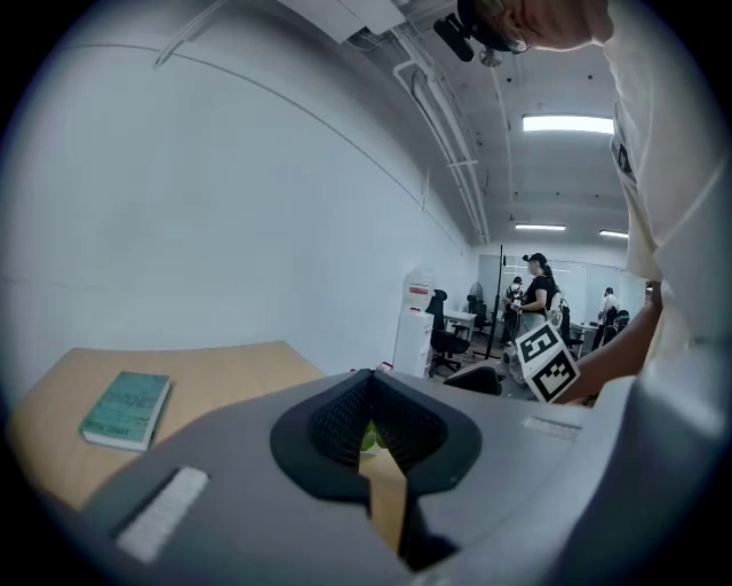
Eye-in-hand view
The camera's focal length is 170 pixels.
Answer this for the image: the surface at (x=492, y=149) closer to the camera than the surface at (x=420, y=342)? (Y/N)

N

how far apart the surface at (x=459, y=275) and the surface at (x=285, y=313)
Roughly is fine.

around 12 feet

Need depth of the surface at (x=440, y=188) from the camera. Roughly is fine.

around 8 feet

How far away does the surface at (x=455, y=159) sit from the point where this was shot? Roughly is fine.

around 5 feet

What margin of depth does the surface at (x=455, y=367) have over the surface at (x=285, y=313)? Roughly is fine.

around 4 feet

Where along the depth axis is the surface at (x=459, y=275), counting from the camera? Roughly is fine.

around 12 feet

